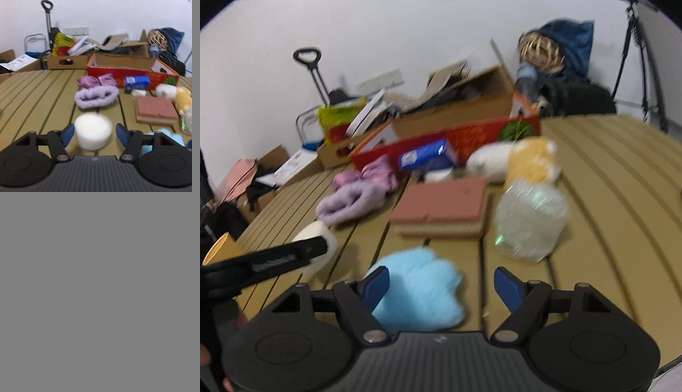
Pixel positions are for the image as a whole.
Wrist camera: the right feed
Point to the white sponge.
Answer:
(332, 245)

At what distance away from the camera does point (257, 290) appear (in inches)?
10.05

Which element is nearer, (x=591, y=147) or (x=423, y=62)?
(x=591, y=147)

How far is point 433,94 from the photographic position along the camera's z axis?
58.1 cm

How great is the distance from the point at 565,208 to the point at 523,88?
577 mm

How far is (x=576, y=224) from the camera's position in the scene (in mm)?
199

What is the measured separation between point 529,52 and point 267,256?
1.018 metres

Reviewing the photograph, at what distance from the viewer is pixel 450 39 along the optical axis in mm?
798

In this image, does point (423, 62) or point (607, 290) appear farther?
point (423, 62)

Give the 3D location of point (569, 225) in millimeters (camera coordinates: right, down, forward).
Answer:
(129, 7, 202)

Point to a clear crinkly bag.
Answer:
[530,218]

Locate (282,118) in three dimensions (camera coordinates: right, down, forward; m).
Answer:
(-1.058, -0.658, 1.096)

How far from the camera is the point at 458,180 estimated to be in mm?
263

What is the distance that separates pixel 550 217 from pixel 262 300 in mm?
376

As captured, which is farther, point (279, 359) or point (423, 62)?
point (423, 62)

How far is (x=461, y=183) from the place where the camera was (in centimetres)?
25.7

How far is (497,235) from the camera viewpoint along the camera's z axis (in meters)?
0.194

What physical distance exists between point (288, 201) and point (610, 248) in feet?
2.329

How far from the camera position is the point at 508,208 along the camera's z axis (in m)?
0.175
